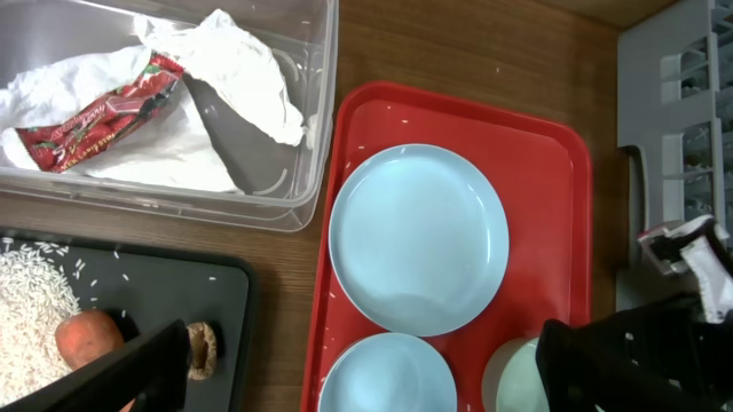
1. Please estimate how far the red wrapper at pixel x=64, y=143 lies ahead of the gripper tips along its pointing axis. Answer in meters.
~0.200 meters
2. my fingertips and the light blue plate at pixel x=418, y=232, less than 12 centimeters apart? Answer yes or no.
no
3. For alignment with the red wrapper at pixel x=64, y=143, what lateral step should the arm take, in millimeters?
left 229 millimeters
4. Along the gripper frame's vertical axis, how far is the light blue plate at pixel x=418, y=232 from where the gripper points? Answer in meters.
down 0.116 meters
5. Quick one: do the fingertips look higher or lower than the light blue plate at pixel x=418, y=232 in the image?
lower
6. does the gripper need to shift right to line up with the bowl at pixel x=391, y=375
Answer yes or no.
yes
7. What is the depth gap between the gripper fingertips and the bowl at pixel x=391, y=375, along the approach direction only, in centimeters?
~16.8 centimeters
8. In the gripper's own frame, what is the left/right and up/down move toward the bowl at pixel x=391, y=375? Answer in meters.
right 0.022 meters and down 0.219 meters
